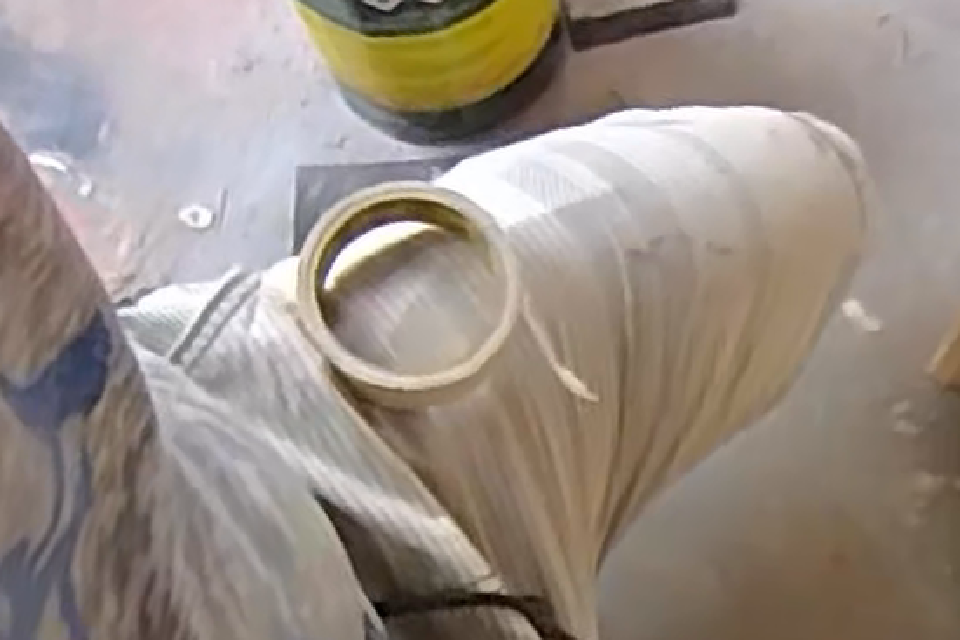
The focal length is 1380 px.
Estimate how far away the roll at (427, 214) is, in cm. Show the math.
Opposite edges: (408, 181), (408, 410)
Physical span ≈ 9.4 cm
Apparent span = 410 - 181 = 229 px
Depth = focal length × physical span / apparent span = 1380 × 9.4 / 229 = 56.6 cm
